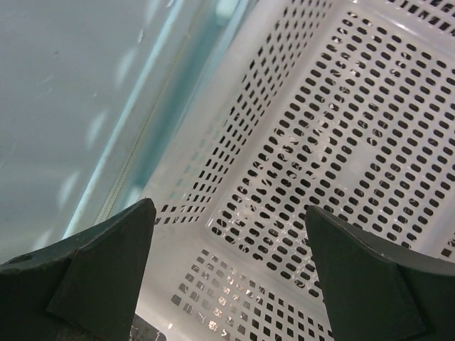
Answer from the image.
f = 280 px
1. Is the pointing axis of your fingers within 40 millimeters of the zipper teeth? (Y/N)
N
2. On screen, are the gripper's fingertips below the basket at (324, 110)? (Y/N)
Y.
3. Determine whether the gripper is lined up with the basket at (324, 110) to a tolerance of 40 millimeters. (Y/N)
N
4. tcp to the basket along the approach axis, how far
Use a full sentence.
Depth-wise, along the approach, the basket lies in front of the fingers by 138 millimeters.
